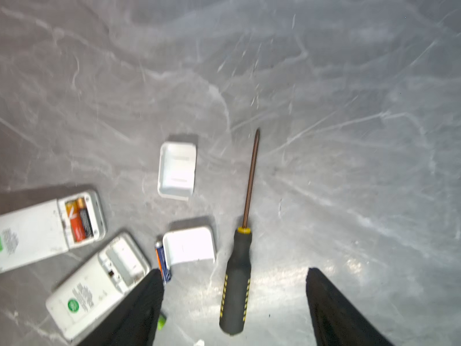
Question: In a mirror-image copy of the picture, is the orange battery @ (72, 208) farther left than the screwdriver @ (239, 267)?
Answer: no

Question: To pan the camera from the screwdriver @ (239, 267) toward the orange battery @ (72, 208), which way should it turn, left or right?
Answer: left

